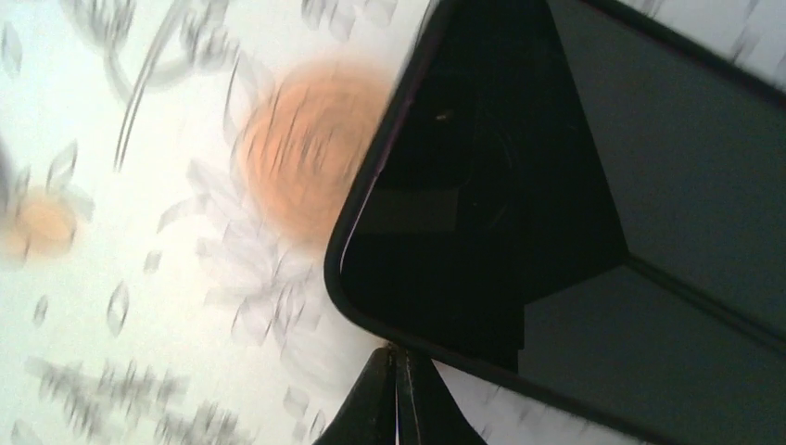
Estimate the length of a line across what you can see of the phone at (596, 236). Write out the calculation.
Actual size ≈ 8.5 cm
Edges: (534, 397), (676, 34)
Apparent size = √((676 - 534)² + (397 - 34)²) = 390 px
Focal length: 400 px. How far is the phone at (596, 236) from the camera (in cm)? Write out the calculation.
Depth = focal length × actual size / apparent size = 400 × 8.5 / 390 = 8.7 cm
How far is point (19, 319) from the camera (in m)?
0.091
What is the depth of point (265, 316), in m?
0.092
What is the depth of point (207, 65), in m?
0.081
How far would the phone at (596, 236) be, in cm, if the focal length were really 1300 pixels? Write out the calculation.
Depth = focal length × actual size / apparent size = 1300 × 8.5 / 390 = 28.3 cm
